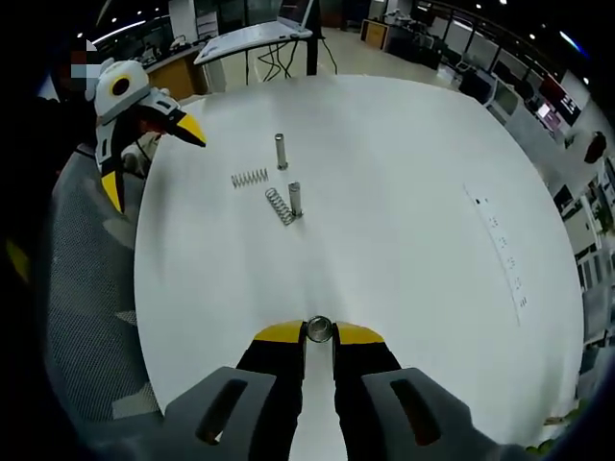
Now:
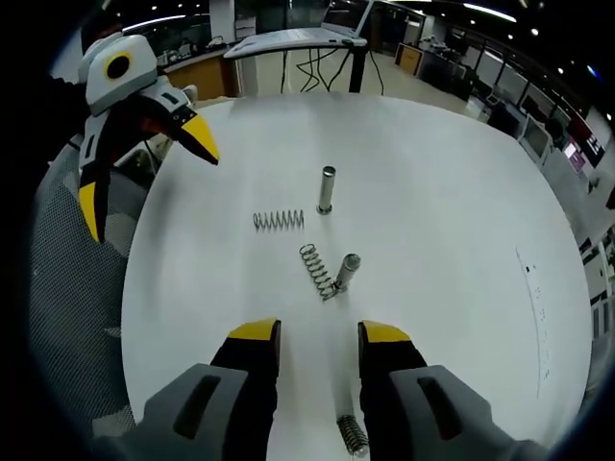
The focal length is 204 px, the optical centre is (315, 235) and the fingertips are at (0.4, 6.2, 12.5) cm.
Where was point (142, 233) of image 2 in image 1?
[146, 213]
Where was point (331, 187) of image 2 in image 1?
[283, 148]
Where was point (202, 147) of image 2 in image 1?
[194, 136]
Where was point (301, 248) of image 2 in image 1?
[266, 192]
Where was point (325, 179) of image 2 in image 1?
[277, 142]
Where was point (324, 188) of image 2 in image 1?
[278, 150]
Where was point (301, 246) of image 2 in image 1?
[266, 190]
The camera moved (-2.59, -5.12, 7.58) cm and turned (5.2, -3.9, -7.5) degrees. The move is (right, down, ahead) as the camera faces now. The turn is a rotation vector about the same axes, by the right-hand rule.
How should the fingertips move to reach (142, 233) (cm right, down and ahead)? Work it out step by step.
In image 1: (146, 213)
Lens distortion: too large to triangulate
Estimated depth: about 19.9 cm
Right of the camera: about -22.9 cm
Down from the camera: about -0.2 cm
From the fingertips = (right, down, depth) - fingertips = (-22.9, -0.2, 19.9) - (0.4, 6.2, 12.5) = (-23.3, -6.4, 7.4) cm
Would the fingertips close on that exact spot? no
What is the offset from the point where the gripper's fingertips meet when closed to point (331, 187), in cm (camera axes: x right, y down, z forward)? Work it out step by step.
In image 1: (283, 148)
Lens distortion: too large to triangulate
Estimated depth: about 18.8 cm
Right of the camera = (x - centre x) * depth / focal length = (331 - 315) * 18.8 / 204 = 1.5 cm
Down from the camera = (y - centre y) * depth / focal length = (187 - 235) * 18.8 / 204 = -4.4 cm
From the fingertips = (right, down, depth) - fingertips = (1.5, -4.4, 18.8) - (0.4, 6.2, 12.5) = (1.1, -10.6, 6.3) cm
Would the fingertips close on that exact spot? no
